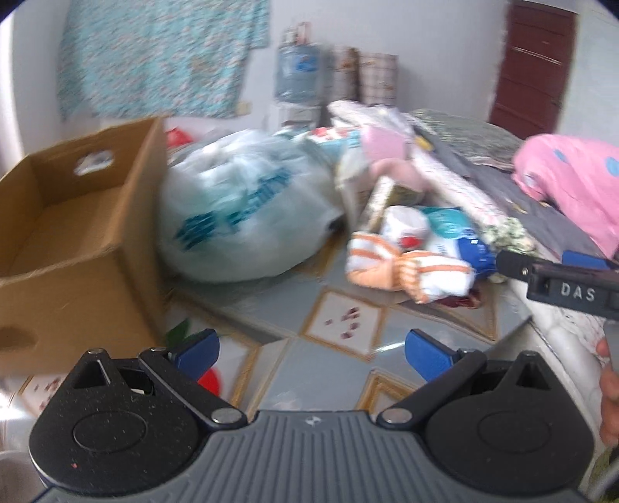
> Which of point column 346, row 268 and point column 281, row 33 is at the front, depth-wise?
point column 346, row 268
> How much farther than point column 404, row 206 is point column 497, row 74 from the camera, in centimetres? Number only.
148.8
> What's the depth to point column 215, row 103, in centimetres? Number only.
155.7
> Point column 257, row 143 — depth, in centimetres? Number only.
30.6
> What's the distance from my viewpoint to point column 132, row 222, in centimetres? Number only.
17.6
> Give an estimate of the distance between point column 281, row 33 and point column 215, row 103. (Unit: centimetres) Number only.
62.4
